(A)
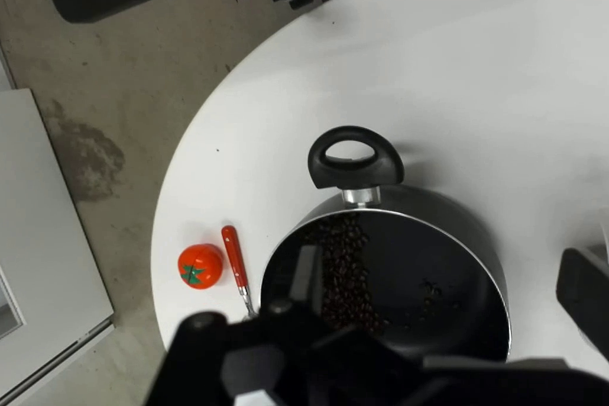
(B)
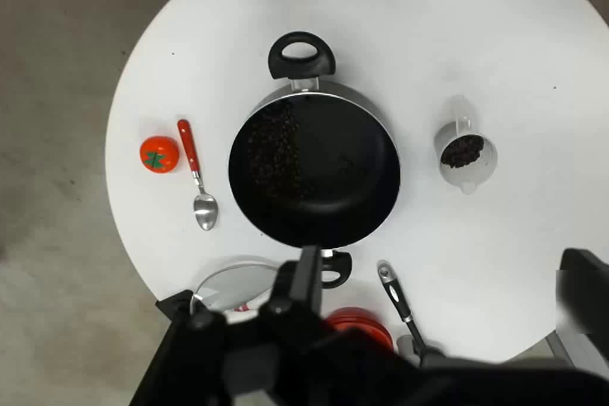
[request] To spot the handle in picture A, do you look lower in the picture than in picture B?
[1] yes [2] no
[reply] [1] yes
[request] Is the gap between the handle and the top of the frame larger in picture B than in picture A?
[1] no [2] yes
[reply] [1] no
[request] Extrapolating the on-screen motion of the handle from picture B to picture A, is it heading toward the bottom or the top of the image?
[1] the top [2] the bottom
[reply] [2] the bottom
